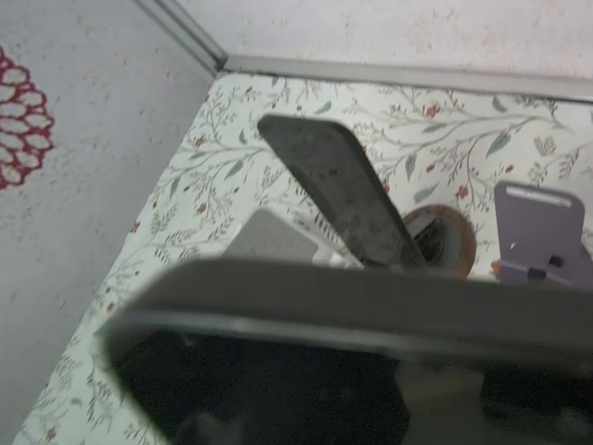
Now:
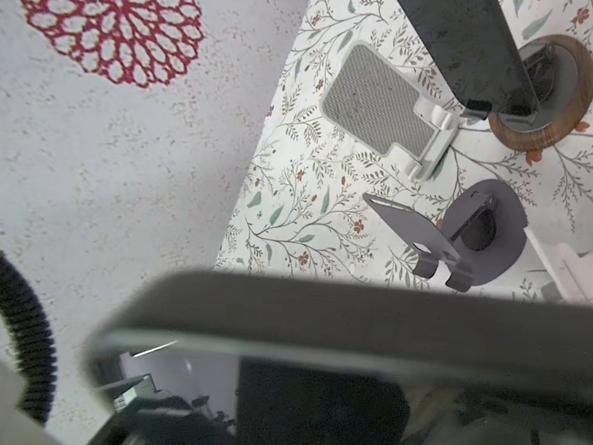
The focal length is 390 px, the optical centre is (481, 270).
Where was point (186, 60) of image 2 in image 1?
[25, 170]
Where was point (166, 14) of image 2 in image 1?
[5, 123]
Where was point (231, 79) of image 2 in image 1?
[84, 190]
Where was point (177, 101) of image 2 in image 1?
[5, 214]
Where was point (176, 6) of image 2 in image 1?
[20, 115]
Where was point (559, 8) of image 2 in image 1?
[444, 182]
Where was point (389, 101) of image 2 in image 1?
[289, 254]
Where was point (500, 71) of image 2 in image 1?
[399, 253]
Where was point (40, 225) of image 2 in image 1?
out of view
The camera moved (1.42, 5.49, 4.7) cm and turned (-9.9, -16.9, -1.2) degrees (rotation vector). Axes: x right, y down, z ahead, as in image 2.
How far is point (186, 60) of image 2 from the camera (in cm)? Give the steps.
In image 1: (25, 170)
Lens distortion: small, but non-square pixels can throw off triangulation
Depth ≈ 52.7 cm
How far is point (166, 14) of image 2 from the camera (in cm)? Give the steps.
In image 1: (5, 123)
Lens distortion: small, but non-square pixels can throw off triangulation
Depth ≈ 49.7 cm
